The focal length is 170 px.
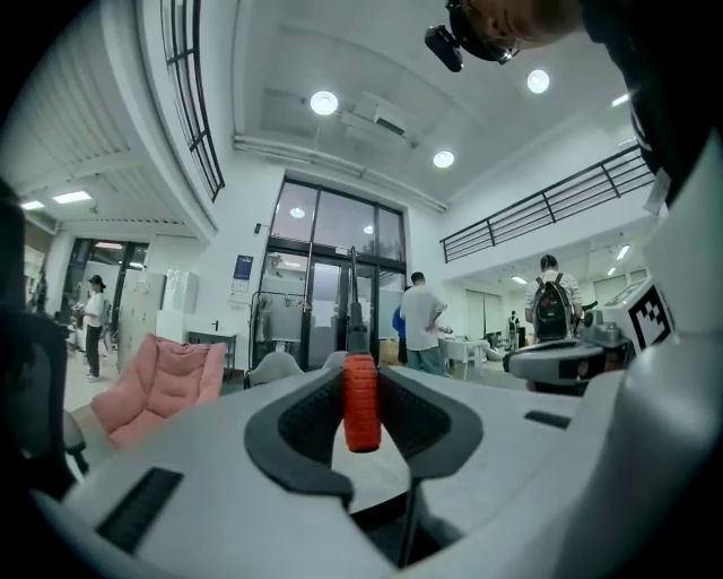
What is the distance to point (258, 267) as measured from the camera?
9.267 feet

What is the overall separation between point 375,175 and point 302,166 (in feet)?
6.036

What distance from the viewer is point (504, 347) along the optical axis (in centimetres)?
580.9

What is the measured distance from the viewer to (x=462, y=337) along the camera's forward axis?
16.434 ft

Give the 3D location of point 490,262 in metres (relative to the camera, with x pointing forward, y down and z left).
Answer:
(3.594, -0.611, -3.192)

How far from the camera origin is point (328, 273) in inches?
148.45

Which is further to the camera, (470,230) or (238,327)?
(470,230)

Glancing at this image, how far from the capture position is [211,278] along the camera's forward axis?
2408mm

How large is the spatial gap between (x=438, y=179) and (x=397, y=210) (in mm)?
1643

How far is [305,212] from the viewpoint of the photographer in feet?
12.160

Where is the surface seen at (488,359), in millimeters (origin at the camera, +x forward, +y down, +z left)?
(5026, 2556, -4564)

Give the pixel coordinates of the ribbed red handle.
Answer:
[360,402]

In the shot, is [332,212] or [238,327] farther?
[332,212]

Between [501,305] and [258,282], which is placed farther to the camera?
[501,305]

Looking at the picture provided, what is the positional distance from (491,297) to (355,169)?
7.456 m

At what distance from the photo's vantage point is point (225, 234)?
2580 mm

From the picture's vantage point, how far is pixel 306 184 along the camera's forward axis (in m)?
3.806

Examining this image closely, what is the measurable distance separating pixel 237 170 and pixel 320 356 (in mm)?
4414
